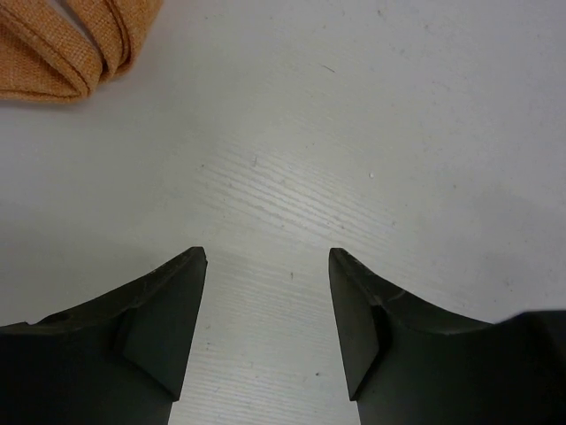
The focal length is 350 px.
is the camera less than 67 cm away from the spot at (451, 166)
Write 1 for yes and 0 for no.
1
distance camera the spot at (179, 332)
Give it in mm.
112 mm.
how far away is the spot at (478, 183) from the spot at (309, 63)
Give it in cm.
17.5 cm.
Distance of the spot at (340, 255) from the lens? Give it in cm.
13.4 cm.
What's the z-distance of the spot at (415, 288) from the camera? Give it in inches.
10.6 in.
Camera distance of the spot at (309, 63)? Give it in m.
0.238 m.
